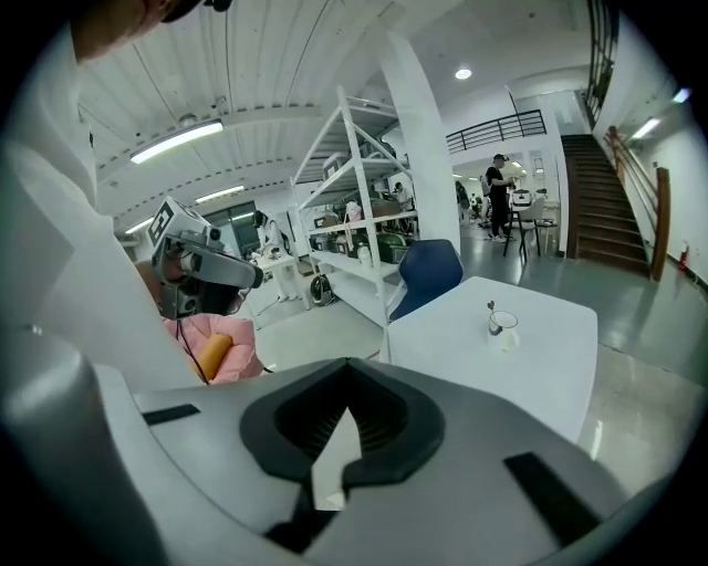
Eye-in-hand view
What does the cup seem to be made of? Clear glass or plastic
What distance is the point at [404, 281] from the camera at? Measure in metres. 1.4
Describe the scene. This is a wide, fisheye view of a bright, white indoor workspace, with part of a gripper in the foreground. A white table with a clear cup on it stands beside a blue chair, and metal shelves hold assorted items behind them. Several people are in the background, and a staircase goes up on the right.
is the cup located at [501, 325] more distant from the lens than the point at [472, 272] no
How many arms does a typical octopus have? Eight
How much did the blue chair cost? I can't tell the chair's price from the photo.
